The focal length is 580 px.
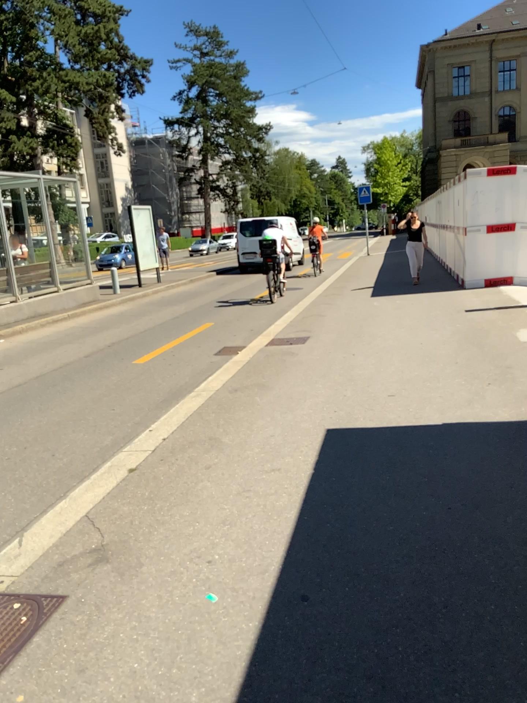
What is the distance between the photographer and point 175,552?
2.68m

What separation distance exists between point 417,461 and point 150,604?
1777 millimetres

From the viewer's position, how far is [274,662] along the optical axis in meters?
1.94

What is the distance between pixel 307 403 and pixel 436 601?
2623 mm

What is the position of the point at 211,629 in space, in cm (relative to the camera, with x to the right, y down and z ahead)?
(-20, 103, 213)

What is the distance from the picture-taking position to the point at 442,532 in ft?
8.63

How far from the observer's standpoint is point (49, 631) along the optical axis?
2195 millimetres

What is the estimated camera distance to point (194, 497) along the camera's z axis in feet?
10.6

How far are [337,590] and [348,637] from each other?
269 millimetres

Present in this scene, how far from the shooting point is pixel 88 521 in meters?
3.07

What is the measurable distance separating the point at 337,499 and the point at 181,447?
1357 mm

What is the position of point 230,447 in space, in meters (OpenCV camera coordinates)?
(-0.23, 0.66, 3.91)

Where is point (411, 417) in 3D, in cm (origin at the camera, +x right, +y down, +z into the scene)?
(107, 49, 421)

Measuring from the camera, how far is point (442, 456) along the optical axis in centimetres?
346

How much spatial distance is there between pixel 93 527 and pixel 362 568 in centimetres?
142

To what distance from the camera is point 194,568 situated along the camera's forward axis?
2.54m

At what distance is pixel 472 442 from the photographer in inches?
144
